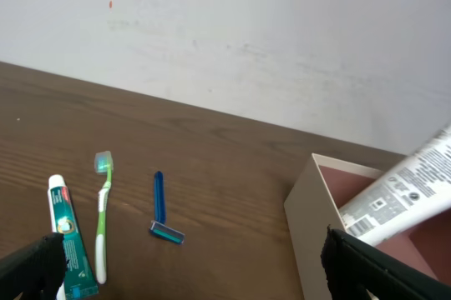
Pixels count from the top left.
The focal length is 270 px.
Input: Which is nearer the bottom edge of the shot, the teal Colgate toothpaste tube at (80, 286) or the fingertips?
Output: the teal Colgate toothpaste tube at (80, 286)
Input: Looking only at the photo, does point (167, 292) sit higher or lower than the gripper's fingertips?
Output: lower
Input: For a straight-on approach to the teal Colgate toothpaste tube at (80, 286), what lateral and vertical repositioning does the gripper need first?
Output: left: 9.3cm, down: 13.5cm
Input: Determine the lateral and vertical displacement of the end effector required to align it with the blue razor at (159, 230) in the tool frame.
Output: left: 3.2cm, down: 13.8cm
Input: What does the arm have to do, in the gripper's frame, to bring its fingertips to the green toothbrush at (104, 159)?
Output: left: 11.6cm, down: 10.2cm, forward: 25.6cm
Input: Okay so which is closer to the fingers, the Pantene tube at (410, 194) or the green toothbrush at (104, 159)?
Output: the Pantene tube
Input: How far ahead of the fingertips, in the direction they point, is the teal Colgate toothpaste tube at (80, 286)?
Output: approx. 8.5cm
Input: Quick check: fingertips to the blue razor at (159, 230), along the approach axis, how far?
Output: approx. 15.8cm
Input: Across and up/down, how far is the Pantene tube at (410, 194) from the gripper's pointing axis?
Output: right: 20.1cm, down: 7.1cm
